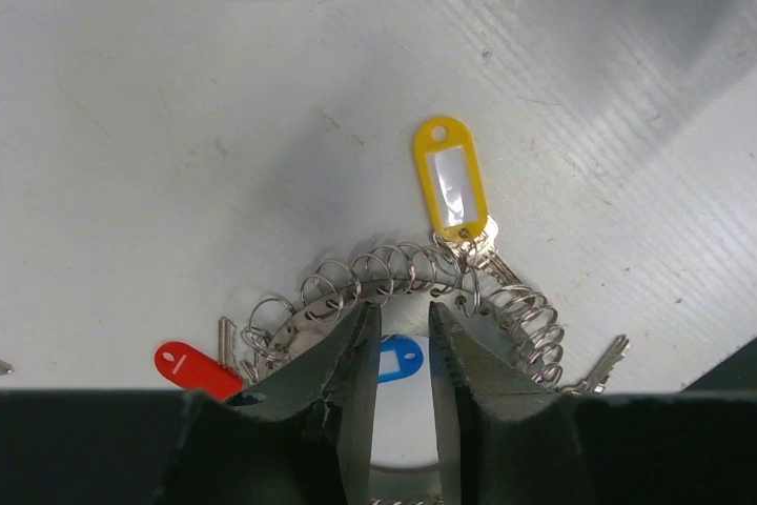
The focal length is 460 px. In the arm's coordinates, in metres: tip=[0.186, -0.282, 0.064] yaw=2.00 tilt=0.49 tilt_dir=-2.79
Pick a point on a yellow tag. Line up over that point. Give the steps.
Yellow tag: at (443, 141)
Where the gripper would land: (400, 261)
Offset right in the picture ≈ 0.016 m
Offset up in the picture ≈ 0.050 m
Picture right, in the arm's axes = (cos(yaw), sin(yaw)) = (cos(2.00), sin(2.00)) = (-0.416, 0.909)
Picture up, in the arm's axes = (-sin(yaw), cos(yaw)) = (-0.909, -0.416)
Move = offset right × picture right + offset up × picture up = 0.016 × (-0.416, 0.909) + 0.050 × (-0.909, -0.416) = (-0.052, -0.006) m
Goal = tip + move = (0.186, -0.282) + (-0.052, -0.006) = (0.134, -0.288) m
Distance to move = √((-0.052)² + (-0.006)²) = 0.052 m
Already lined up (within 0.02 m)? 0.052 ≥ 0.02, so no
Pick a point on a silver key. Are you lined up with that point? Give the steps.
Silver key: at (595, 381)
Where the gripper would land: (400, 261)
Offset right in the picture ≈ 0.090 m
Offset up in the picture ≈ -0.059 m
Picture right, in the arm's axes = (cos(yaw), sin(yaw)) = (cos(2.00), sin(2.00)) = (-0.416, 0.909)
Picture up, in the arm's axes = (-sin(yaw), cos(yaw)) = (-0.909, -0.416)
Move = offset right × picture right + offset up × picture up = 0.090 × (-0.416, 0.909) + (-0.059) × (-0.909, -0.416) = (0.016, 0.106) m
Goal = tip + move = (0.186, -0.282) + (0.016, 0.106) = (0.202, -0.176) m
Distance to move = √(0.016² + 0.106²) = 0.107 m
Lined up (within 0.02 m)? 0.107 ≥ 0.02, so no
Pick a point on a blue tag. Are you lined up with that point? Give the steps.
Blue tag: at (400, 344)
Where the gripper would land: (400, 261)
Offset right in the picture ≈ -0.001 m
Offset up in the picture ≈ -0.038 m
Picture right, in the arm's axes = (cos(yaw), sin(yaw)) = (cos(2.00), sin(2.00)) = (-0.416, 0.909)
Picture up, in the arm's axes = (-sin(yaw), cos(yaw)) = (-0.909, -0.416)
Move = offset right × picture right + offset up × picture up = -0.001 × (-0.416, 0.909) + (-0.038) × (-0.909, -0.416) = (0.035, 0.015) m
Goal = tip + move = (0.186, -0.282) + (0.035, 0.015) = (0.221, -0.267) m
Distance to move = √(0.035² + 0.015²) = 0.038 m
Lined up (within 0.02 m)? 0.038 ≥ 0.02, so no
